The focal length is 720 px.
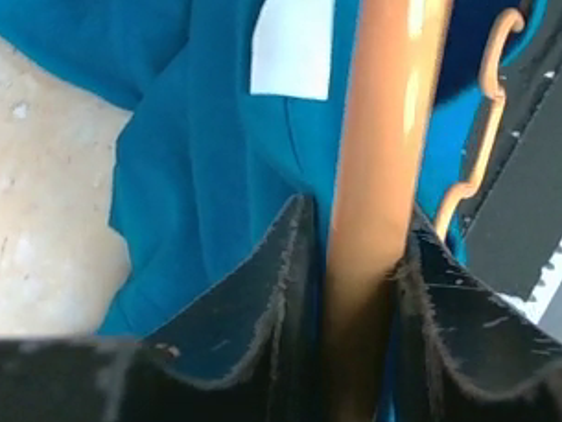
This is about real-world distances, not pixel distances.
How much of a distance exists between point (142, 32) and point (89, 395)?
1.125 feet

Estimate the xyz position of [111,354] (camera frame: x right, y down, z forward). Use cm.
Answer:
(-0.9, 0.7, 3.9)

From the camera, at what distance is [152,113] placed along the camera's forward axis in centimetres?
34.6

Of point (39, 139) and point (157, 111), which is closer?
point (157, 111)

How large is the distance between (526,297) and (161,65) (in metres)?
0.241

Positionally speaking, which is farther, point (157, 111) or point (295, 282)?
point (157, 111)

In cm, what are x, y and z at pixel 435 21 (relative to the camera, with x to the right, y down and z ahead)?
(2.1, -2.6, 9.6)

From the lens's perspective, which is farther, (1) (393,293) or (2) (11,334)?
(2) (11,334)

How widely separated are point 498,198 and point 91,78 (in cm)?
22.8

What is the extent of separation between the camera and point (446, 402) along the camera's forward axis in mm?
42

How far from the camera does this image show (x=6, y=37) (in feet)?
1.112

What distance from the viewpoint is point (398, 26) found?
0.314 ft

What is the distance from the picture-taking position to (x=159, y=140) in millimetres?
346

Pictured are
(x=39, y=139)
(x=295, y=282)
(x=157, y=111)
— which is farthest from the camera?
(x=39, y=139)

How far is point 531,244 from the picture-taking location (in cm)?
40.7

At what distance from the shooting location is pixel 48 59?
34.8 centimetres

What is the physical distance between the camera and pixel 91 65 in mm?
356

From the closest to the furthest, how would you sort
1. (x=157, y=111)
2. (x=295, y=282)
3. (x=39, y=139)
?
1. (x=295, y=282)
2. (x=157, y=111)
3. (x=39, y=139)

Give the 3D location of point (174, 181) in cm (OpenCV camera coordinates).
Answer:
(-4.9, -1.5, 34.4)

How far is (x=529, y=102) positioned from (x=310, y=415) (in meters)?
0.326

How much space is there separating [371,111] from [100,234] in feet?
0.991

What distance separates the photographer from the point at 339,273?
0.111m

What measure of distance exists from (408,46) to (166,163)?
0.258 m
